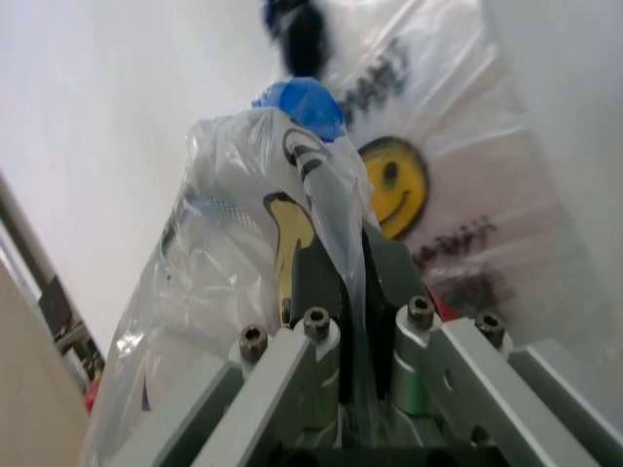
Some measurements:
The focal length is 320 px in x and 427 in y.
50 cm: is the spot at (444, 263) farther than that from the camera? No
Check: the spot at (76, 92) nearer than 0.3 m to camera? No
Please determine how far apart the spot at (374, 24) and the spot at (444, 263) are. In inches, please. About 7.7 in, straight-line.
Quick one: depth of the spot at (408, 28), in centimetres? Roughly 28.9 cm.
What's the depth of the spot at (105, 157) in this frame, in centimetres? Depth: 56.5 cm.
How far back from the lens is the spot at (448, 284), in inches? It's 13.4 in away.
